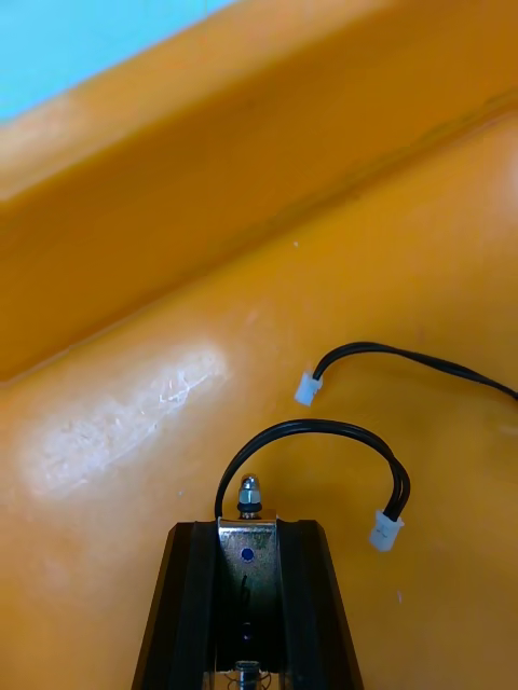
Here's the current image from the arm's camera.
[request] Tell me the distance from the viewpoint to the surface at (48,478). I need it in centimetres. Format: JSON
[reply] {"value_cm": 13}
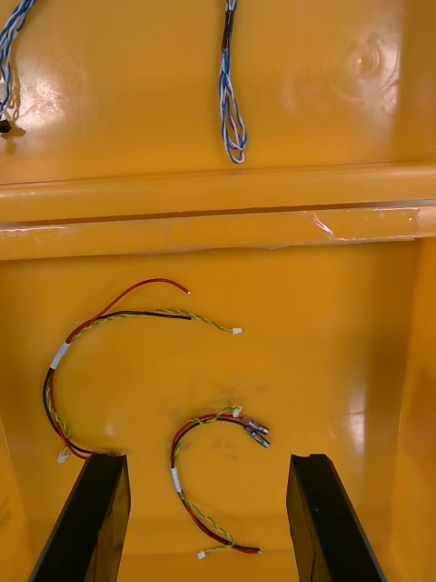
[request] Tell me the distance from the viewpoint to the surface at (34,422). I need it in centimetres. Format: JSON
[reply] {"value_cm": 27}
